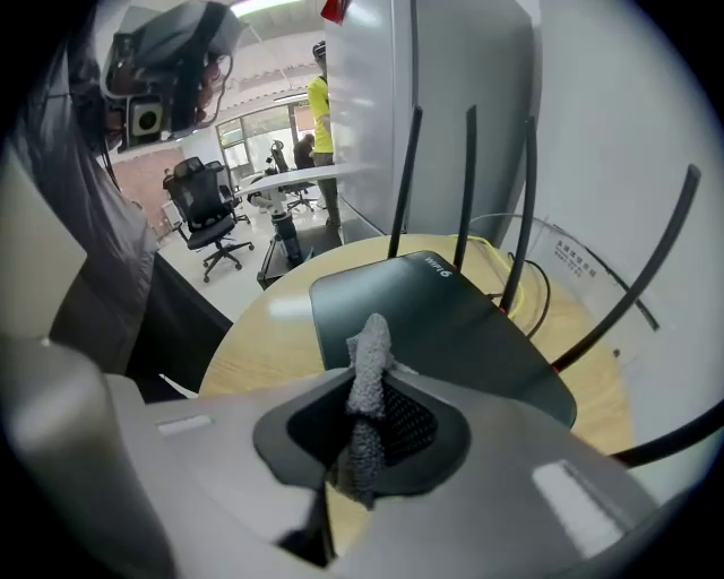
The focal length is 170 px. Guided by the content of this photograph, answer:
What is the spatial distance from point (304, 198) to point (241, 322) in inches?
132.06

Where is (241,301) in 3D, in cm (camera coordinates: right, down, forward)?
(-100.4, 12.6, 123.2)

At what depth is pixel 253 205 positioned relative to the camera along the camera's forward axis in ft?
8.847

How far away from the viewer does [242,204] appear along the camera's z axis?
282.6 cm

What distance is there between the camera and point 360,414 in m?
0.079

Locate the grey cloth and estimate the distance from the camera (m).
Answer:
(367, 379), 0.092 m

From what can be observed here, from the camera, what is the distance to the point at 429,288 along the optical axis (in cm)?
17.2

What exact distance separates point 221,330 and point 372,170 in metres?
0.482

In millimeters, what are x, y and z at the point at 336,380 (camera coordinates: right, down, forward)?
(-15, 52, 86)

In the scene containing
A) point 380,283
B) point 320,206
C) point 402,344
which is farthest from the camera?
point 320,206

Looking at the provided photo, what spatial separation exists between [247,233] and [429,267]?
275.3 centimetres

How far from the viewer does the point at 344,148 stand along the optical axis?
0.514 m

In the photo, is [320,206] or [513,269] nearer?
[513,269]

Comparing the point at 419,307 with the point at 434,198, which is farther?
the point at 434,198

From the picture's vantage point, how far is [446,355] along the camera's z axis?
4.76 inches

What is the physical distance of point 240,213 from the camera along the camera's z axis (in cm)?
273.1

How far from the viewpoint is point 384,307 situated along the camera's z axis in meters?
0.159

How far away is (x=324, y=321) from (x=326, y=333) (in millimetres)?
12
